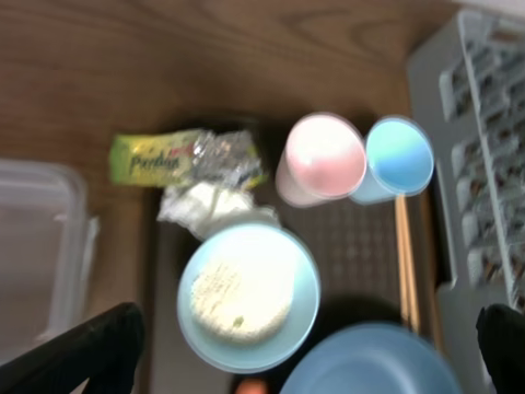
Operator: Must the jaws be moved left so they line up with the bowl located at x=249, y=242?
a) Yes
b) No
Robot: a
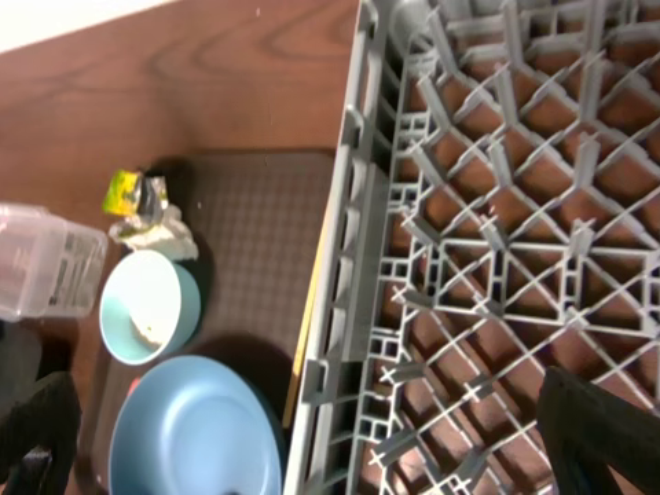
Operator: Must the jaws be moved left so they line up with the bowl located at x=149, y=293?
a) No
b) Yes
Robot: b
